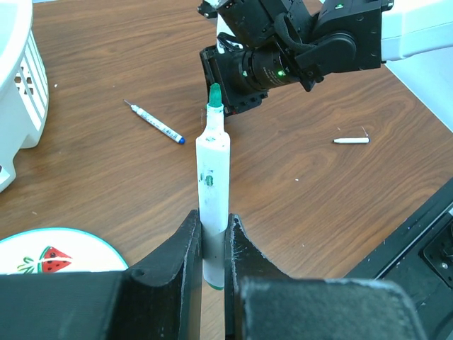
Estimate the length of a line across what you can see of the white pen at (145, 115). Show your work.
Physical size ≈ 12.6 cm
Edges: (124, 101), (184, 142)
Apparent size = √((184 - 124)² + (142 - 101)²) = 73 px
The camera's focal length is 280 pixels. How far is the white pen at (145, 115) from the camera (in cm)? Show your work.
Depth = focal length · physical size / apparent size = 280 · 12.6 / 73 = 48.3 cm
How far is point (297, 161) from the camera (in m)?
0.488
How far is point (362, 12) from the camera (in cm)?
23.8
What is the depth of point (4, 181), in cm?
33.6
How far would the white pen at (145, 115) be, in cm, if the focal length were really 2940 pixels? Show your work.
Depth = focal length · physical size / apparent size = 2940 · 12.6 / 73 = 507.5 cm
